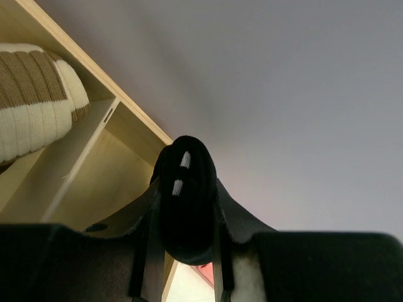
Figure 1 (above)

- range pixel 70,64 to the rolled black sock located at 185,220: 10.2 cm.
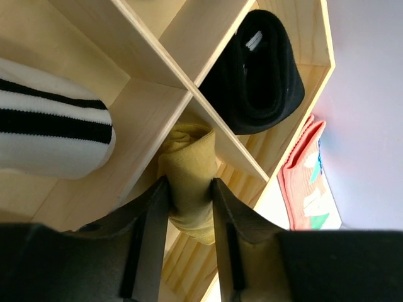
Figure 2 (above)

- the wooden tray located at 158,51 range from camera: 8.8 cm.
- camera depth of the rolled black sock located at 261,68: 11.8 cm.
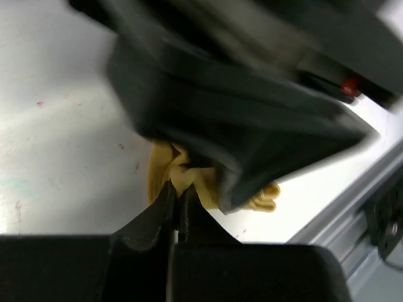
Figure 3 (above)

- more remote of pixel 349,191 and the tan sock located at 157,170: Pixel 349,191.
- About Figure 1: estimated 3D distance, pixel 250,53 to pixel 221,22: 1.9 cm.
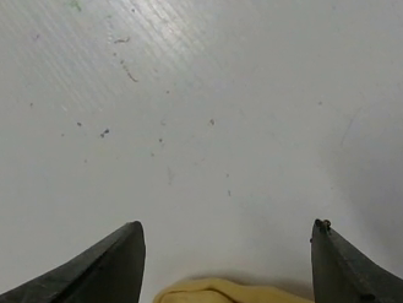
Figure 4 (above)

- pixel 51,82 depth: 27.7 cm.
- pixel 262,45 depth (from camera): 23.5 cm.
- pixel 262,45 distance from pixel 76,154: 12.5 cm.
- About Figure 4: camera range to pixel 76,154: 28.5 cm.
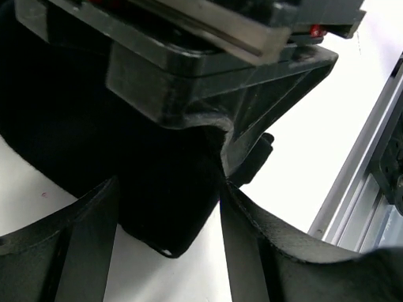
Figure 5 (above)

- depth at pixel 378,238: 30.8 cm.
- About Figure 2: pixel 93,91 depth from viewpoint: 12.0 cm.
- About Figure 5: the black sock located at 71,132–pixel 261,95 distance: 9.5 cm.
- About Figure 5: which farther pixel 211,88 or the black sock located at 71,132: The black sock located at 71,132.
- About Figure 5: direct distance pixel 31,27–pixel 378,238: 33.6 cm.
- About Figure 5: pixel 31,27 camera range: 8.4 cm.
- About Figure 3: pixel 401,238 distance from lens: 31.1 cm.
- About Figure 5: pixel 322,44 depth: 30.9 cm.
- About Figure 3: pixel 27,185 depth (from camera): 12.0 cm.
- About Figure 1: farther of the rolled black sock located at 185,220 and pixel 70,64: Pixel 70,64.
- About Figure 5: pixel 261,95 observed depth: 12.3 cm.
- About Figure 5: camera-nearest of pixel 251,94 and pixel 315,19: Pixel 315,19.
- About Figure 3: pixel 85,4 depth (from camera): 7.5 cm.
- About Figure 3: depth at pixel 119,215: 14.4 cm.
